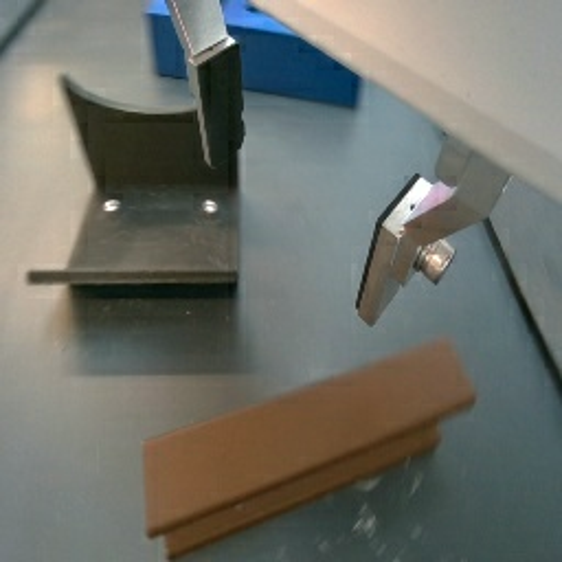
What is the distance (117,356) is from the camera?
213mm

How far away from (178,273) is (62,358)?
8.5 centimetres

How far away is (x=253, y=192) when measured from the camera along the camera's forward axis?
0.29 meters

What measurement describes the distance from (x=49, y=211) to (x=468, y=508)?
12.79 inches

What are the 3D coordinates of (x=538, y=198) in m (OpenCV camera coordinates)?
(0.200, -0.047, 0.257)

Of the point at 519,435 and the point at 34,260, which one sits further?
the point at 34,260

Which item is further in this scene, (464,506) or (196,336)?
(196,336)

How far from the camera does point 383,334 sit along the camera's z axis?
0.23m

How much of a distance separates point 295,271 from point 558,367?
6.92 inches

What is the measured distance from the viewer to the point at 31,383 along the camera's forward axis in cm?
20.1

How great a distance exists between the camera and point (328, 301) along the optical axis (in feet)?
0.79

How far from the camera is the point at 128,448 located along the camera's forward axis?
0.19 metres

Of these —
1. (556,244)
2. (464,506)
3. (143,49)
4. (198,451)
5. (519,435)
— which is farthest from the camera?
(143,49)

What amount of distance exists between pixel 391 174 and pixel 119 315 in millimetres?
247

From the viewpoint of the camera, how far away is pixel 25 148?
1.011 feet

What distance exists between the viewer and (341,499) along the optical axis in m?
0.18

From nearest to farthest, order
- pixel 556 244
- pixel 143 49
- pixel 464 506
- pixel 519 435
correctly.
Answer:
pixel 464 506
pixel 519 435
pixel 556 244
pixel 143 49

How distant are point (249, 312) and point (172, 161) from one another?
11.2 centimetres

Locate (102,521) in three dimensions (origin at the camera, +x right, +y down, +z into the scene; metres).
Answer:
(-0.086, 0.090, 0.169)

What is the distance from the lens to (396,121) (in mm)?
361

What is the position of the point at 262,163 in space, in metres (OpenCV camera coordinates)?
(-0.011, -0.081, 0.315)

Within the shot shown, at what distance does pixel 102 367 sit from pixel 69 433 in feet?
0.11

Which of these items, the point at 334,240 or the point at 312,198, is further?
the point at 312,198
